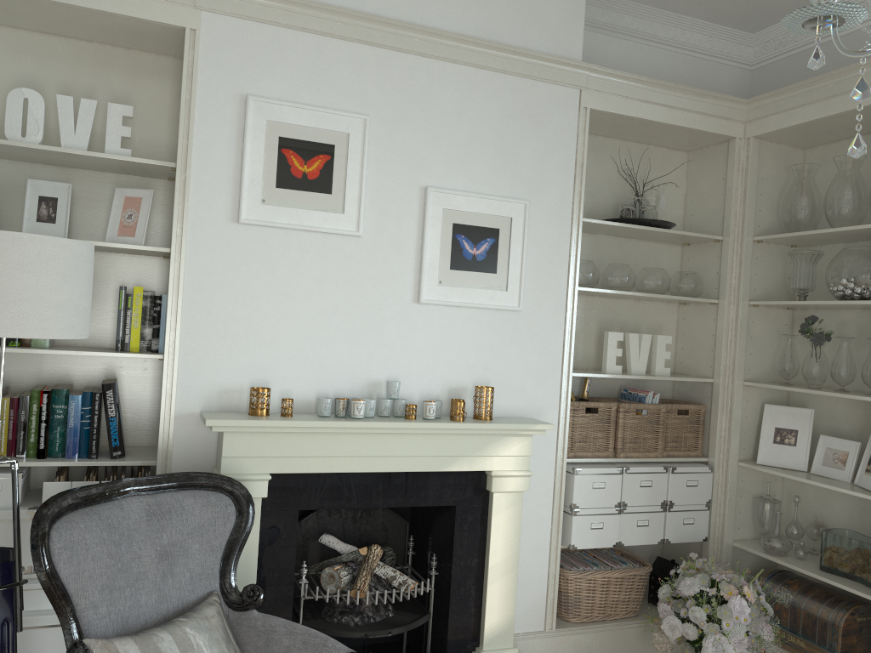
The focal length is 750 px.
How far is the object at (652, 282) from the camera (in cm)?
388.3
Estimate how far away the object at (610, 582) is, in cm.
382.6
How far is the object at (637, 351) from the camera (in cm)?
383.1
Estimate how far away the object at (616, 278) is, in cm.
380.3
